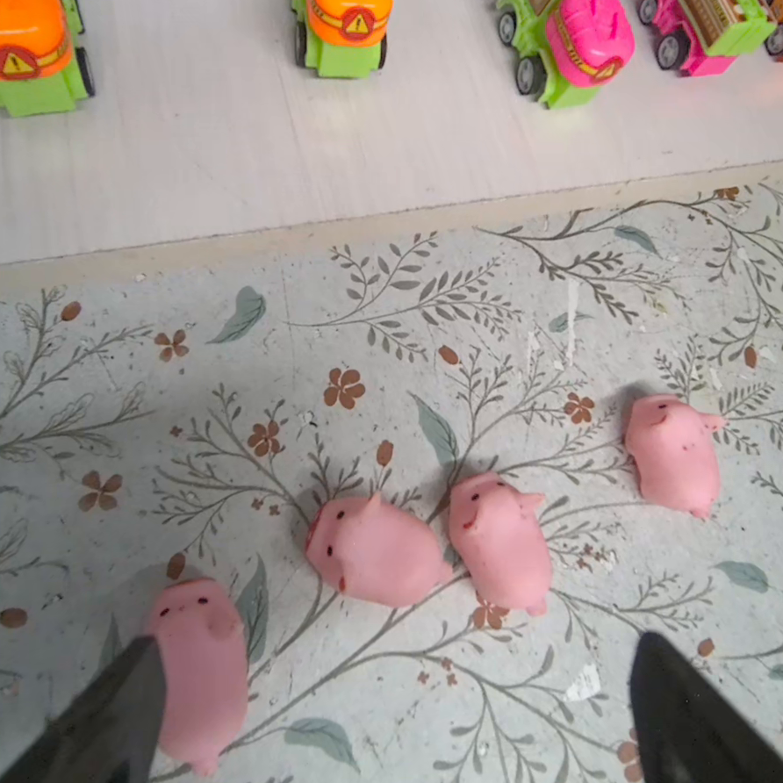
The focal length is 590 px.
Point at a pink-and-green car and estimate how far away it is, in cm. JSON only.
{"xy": [563, 25], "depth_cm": 20.3}
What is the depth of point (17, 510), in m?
0.20
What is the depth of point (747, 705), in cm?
23.4
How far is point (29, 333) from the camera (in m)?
0.22
